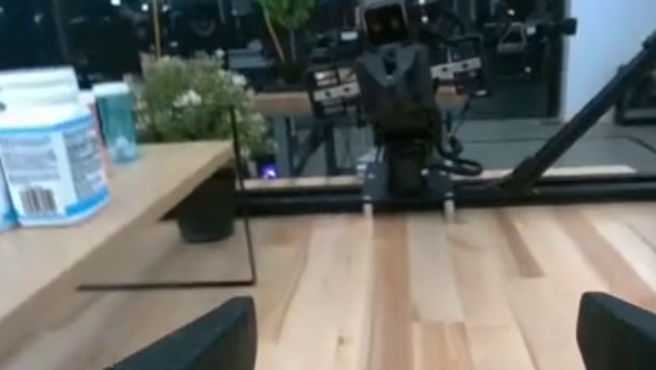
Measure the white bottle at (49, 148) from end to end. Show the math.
True size ≈ 6.3 cm
Opposite edges: (41, 107), (64, 223)
Size in pixels = √((64 − 41)² + (223 − 107)²) = 118 px
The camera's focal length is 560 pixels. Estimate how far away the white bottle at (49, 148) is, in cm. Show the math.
Depth = focal length × true size / size in pixels = 560 × 6.3 / 118 = 29.9 cm
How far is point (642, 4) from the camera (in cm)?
380.5
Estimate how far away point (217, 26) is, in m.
3.173
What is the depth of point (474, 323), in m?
0.470
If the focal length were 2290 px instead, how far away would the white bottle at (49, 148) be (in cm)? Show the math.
Depth = focal length × true size / size in pixels = 2290 × 6.3 / 118 = 122.3 cm
